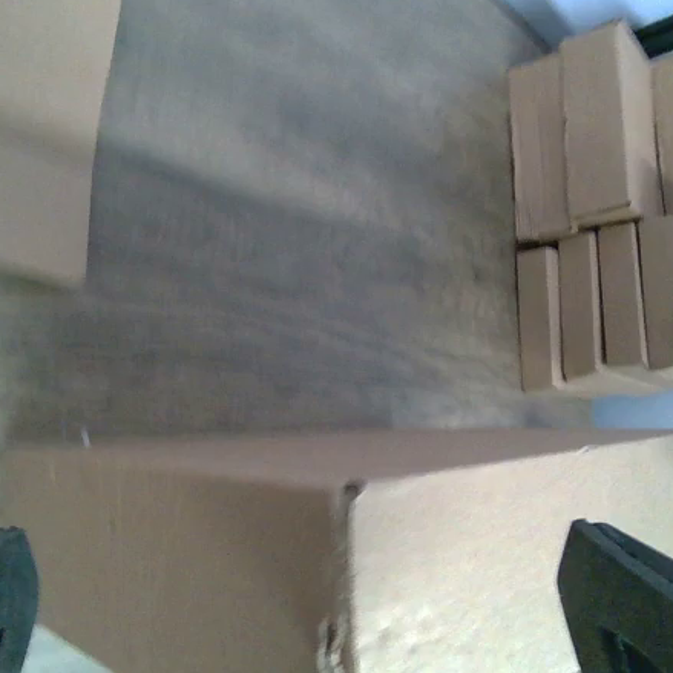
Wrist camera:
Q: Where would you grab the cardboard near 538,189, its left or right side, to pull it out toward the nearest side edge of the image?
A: Right
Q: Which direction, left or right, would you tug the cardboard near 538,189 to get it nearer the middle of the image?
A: Left
